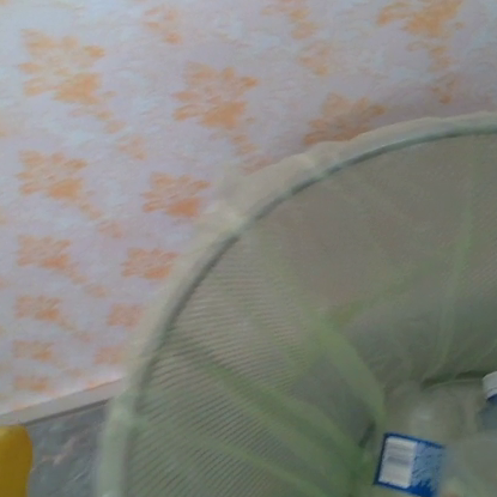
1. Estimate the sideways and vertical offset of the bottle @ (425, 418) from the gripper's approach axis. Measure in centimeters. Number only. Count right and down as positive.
(12.5, 19.1)
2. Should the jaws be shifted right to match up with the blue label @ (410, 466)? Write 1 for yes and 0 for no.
1
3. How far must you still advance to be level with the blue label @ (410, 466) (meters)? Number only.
0.183
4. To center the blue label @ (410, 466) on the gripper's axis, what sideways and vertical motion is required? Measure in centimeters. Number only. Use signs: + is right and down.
(10.7, 21.1)
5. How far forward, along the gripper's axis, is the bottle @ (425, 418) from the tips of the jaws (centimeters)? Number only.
21.3
